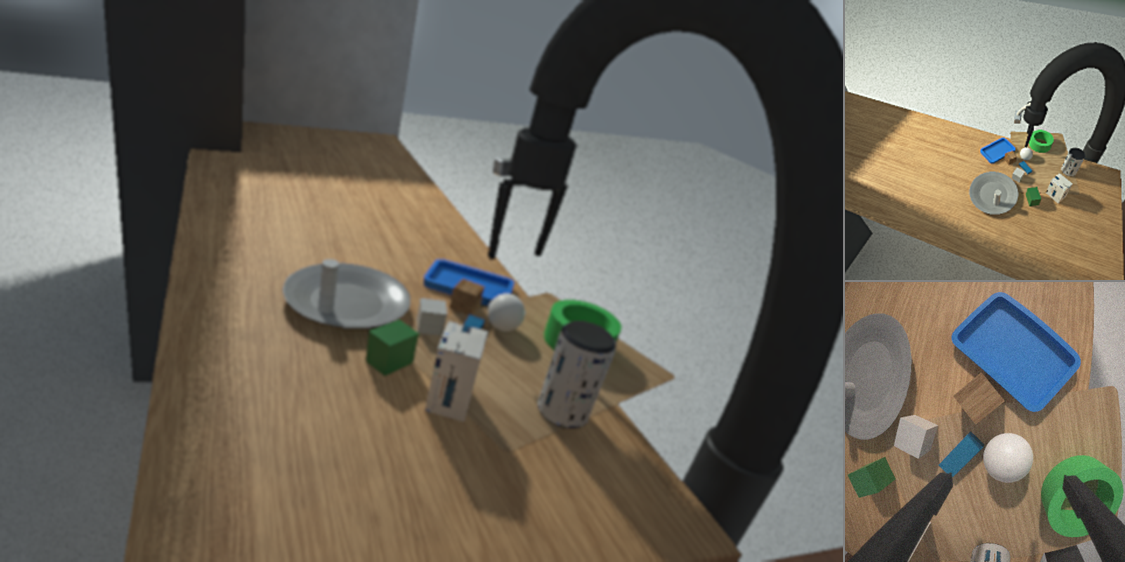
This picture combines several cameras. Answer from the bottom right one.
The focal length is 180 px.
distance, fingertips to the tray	0.16 metres.
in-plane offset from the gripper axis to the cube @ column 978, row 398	Left by 0.03 metres, up by 0.05 metres.
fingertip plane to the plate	0.11 metres.
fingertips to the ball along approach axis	0.06 metres.
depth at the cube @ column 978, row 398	0.18 metres.
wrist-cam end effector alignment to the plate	Left by 0.20 metres, up by 0.09 metres.
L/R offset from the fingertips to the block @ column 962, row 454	Left by 0.06 metres.
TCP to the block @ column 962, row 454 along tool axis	0.10 metres.
